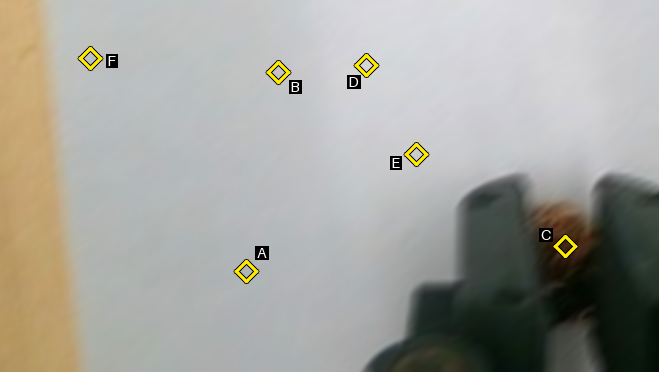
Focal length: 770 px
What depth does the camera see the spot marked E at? 11.4 cm.
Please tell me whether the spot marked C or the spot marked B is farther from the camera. The spot marked B.
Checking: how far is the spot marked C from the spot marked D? 4.3 cm.
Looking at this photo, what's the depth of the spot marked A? 12.1 cm.
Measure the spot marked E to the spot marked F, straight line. 5.2 cm.
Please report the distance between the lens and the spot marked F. 12.6 cm.
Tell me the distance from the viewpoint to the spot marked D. 11.5 cm.
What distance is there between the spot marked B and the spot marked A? 3.0 cm.
